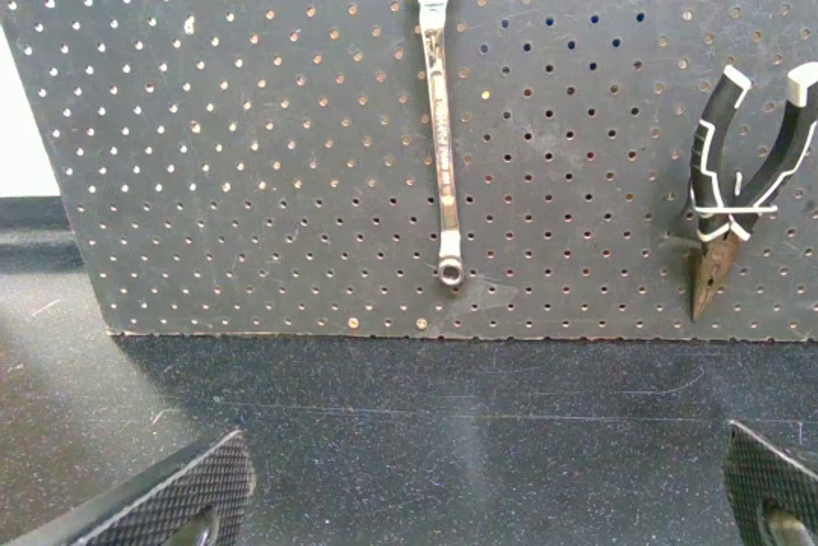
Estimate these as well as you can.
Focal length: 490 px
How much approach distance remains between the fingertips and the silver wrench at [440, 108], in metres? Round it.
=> 0.24 m
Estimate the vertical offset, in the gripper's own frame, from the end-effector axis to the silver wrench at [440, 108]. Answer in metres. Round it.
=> Up by 0.03 m
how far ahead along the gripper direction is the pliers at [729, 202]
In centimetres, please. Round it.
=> 24 cm
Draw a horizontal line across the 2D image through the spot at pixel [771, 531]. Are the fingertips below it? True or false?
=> False
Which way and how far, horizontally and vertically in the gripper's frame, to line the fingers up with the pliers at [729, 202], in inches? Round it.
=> Right by 6 in, down by 1 in
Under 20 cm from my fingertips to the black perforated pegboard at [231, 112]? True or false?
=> False
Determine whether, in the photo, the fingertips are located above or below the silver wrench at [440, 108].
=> Below
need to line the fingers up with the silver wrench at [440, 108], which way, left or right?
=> Left
